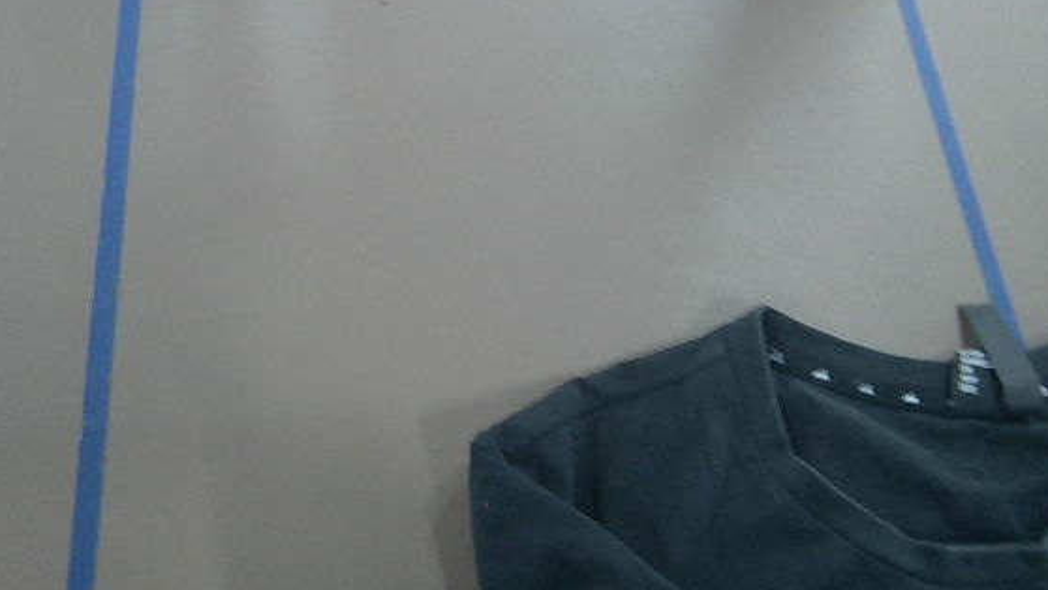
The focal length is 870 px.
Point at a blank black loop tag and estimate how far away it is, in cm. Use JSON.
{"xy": [985, 329], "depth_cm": 39.9}
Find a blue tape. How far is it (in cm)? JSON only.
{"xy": [956, 160], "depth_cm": 43.2}
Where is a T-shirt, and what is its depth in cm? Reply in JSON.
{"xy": [772, 523], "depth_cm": 35.7}
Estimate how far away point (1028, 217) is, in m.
0.424
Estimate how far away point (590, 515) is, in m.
0.349
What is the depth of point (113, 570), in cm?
32.7
